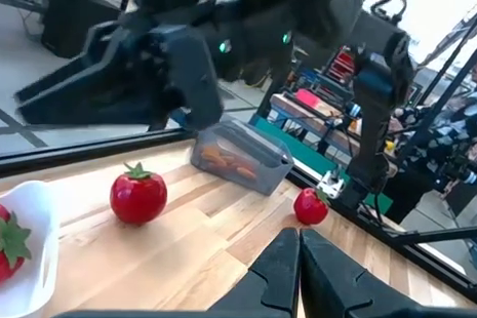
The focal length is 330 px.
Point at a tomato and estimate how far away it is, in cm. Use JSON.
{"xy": [137, 195], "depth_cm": 38.2}
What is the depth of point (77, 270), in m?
0.32
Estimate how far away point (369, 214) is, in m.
0.80
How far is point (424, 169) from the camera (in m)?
1.76
